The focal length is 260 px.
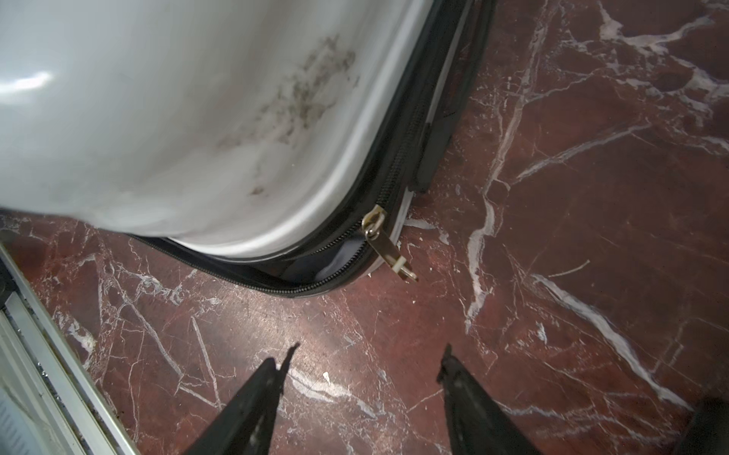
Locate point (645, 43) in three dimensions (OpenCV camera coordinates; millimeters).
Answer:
(266, -156, 236)

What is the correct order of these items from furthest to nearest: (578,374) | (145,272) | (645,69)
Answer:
(145,272)
(645,69)
(578,374)

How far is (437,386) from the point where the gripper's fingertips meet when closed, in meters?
0.17

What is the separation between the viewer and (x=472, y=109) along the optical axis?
263 millimetres

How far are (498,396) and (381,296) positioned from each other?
124 mm

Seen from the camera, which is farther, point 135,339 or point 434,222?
point 135,339

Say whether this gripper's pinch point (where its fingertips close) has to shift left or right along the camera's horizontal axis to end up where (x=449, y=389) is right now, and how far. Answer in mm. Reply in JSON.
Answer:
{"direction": "right", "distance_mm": 30}

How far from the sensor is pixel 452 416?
3.36 inches

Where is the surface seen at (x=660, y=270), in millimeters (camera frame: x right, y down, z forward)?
(243, 34, 206)

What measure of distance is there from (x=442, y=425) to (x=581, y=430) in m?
0.10

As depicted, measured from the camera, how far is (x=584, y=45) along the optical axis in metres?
0.25

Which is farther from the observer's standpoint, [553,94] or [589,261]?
[553,94]

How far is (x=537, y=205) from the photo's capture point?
0.23 metres

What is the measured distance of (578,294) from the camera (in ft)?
0.71

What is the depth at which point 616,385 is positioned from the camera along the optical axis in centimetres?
20.0

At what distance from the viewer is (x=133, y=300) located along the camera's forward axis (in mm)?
319

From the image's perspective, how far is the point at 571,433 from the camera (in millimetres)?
201

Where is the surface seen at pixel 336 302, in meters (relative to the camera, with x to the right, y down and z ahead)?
(-0.023, 0.074, 0.261)

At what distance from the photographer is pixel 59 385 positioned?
32.1 centimetres

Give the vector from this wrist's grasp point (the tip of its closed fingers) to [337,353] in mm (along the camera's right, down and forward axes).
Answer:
(-21, 68, 157)

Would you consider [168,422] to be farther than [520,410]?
Yes

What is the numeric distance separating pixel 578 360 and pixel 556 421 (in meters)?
0.05

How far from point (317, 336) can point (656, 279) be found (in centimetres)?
29.4

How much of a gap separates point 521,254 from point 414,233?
96mm

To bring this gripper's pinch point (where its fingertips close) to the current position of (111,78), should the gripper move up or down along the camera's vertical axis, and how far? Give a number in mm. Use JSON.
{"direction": "up", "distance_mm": 78}

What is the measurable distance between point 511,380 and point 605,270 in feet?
0.38

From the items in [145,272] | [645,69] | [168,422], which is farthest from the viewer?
[145,272]
